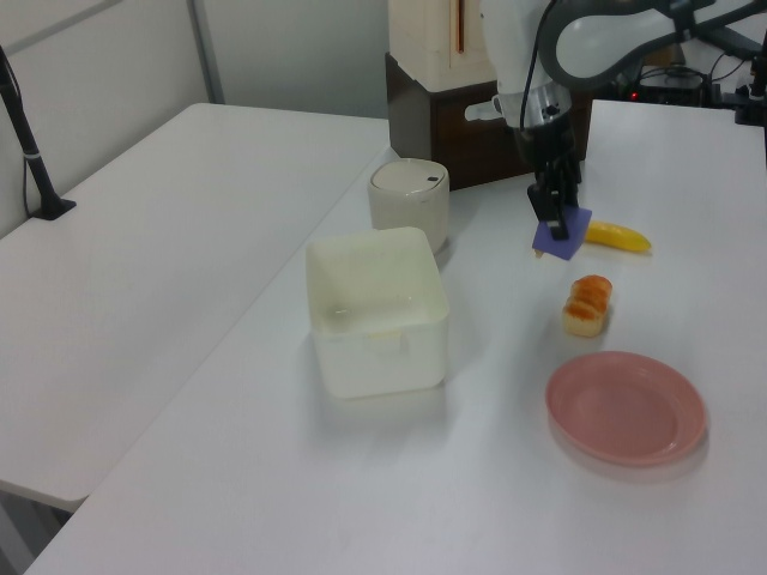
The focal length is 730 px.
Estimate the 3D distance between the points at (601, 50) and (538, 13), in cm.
12.8
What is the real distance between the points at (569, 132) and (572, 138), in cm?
1.0
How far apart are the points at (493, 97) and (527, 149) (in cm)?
10.7
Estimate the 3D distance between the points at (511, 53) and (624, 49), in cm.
15.4
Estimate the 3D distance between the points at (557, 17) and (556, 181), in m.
0.252
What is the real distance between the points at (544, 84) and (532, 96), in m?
0.021
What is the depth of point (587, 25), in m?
0.781
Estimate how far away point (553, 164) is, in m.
0.988
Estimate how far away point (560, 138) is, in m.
0.958
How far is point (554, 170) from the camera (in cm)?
99.1
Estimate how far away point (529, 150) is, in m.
0.974
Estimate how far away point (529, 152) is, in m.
0.976
